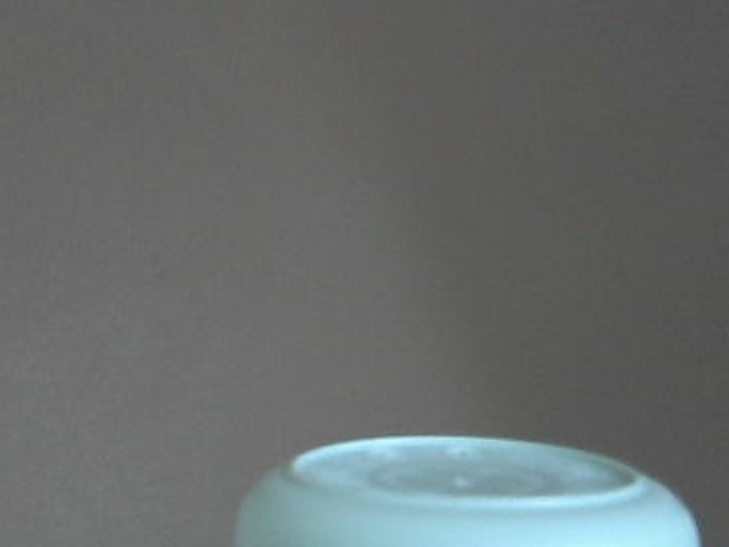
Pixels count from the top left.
Estimate the camera's range to the spot at (594,379). I need it in m. Just the number. 0.25
Is the spot at (679,183) nearer the camera than the spot at (320,430) is? Write 1 for yes and 0 for no. 1
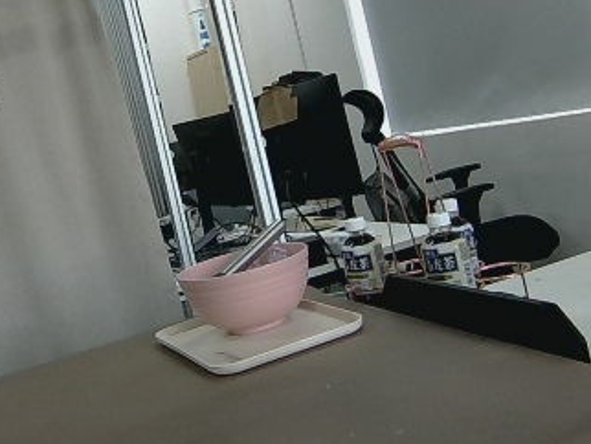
Estimate the camera's range to the spot at (21,274). I need it in m. Just the number. 1.88
Is the spot at (364,340) nearer the camera than the spot at (303,411) is? Write 1 for yes and 0 for no. 0
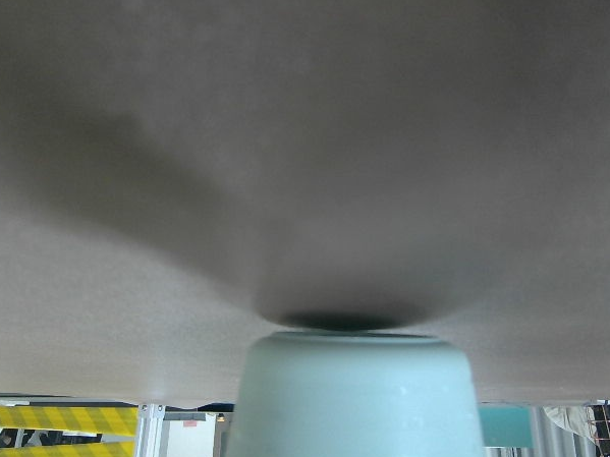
Estimate the camera's range to the spot at (337,296). I need it in m. Just the number. 0.10
Is the spot at (176,215) nearer the camera than the spot at (187,277) is? Write 1 for yes and 0 for no. 1
